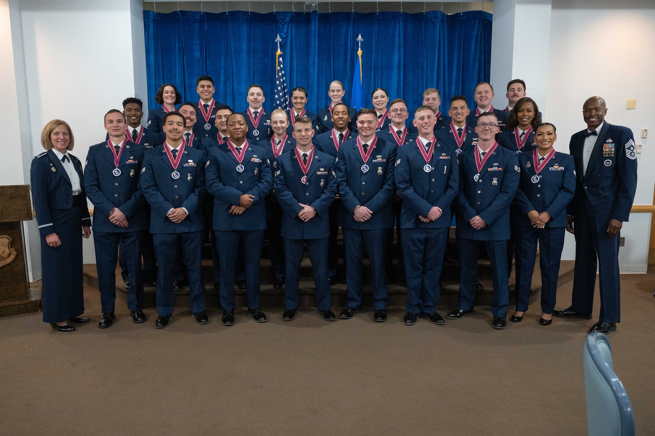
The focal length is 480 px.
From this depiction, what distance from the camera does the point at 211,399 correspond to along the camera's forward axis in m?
2.65

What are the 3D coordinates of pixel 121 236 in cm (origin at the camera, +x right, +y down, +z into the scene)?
(-164, 15, 378)

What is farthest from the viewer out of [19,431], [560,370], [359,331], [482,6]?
[482,6]

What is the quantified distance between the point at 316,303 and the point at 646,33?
15.8 feet

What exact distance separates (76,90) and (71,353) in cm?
312

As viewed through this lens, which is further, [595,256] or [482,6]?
[482,6]

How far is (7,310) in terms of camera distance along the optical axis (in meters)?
4.04

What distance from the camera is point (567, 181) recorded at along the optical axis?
12.1 ft

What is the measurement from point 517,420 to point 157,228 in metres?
2.77

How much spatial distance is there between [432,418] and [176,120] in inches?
109

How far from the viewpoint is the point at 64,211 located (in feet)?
12.0

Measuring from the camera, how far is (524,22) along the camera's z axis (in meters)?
5.24

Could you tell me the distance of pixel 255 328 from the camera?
12.2ft

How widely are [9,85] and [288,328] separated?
393cm

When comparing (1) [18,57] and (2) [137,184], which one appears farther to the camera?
(1) [18,57]

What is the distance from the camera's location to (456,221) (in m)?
3.99

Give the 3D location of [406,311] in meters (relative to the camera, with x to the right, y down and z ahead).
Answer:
(0.65, 0.78, 3.96)

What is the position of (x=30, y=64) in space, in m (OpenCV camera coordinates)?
(-3.19, -1.65, 5.06)

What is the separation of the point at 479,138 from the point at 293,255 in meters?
1.73

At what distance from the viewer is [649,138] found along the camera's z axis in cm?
554

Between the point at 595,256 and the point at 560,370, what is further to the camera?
the point at 595,256

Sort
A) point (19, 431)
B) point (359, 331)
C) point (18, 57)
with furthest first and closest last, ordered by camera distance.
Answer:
point (18, 57) > point (359, 331) > point (19, 431)

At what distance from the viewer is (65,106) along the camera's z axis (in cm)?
513
